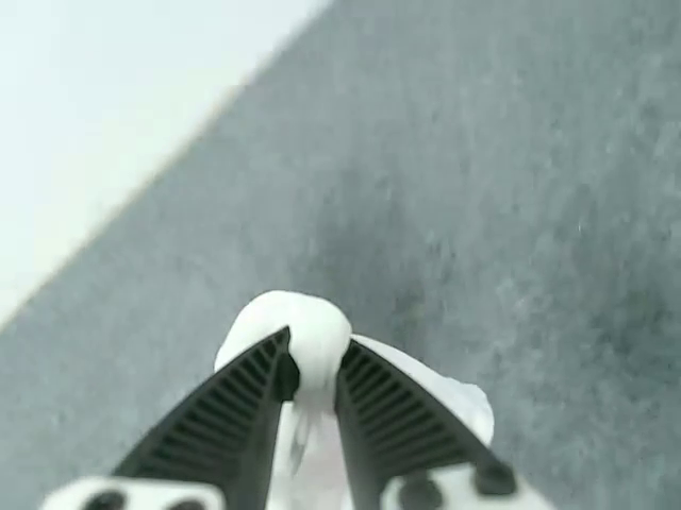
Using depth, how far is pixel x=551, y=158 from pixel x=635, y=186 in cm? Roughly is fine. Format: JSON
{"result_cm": 6}
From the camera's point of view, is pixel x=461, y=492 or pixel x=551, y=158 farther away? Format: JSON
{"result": "pixel x=551, y=158"}
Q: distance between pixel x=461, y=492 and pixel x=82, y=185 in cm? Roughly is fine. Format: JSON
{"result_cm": 41}
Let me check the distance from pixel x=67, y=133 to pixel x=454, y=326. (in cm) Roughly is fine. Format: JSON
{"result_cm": 32}
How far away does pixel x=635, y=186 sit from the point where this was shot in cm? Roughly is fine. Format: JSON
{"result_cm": 35}
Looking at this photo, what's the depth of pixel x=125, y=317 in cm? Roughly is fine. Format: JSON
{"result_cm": 38}
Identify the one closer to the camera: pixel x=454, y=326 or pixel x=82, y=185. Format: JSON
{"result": "pixel x=454, y=326"}
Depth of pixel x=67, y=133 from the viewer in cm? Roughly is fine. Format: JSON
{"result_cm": 37}
